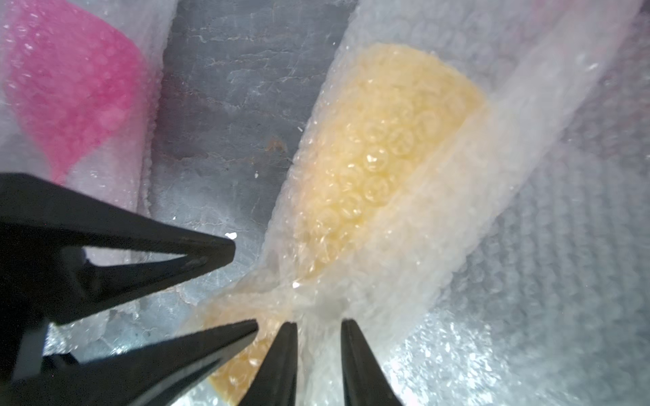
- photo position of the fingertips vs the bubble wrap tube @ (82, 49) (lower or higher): Lower.
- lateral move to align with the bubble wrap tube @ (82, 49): Left 18.3 cm.
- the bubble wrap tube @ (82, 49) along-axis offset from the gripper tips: 14.0 cm.
